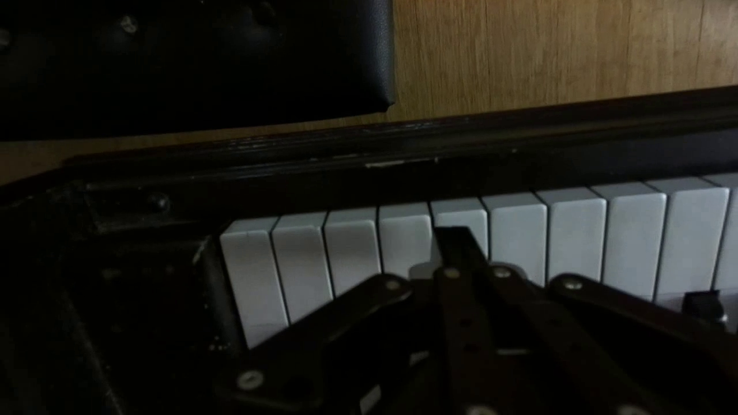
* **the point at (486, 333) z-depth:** 93 millimetres
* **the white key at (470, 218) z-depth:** 175 millimetres
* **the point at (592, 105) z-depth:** 222 millimetres
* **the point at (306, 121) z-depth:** 440 millimetres
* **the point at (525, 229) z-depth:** 176 millimetres
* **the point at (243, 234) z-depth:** 180 millimetres
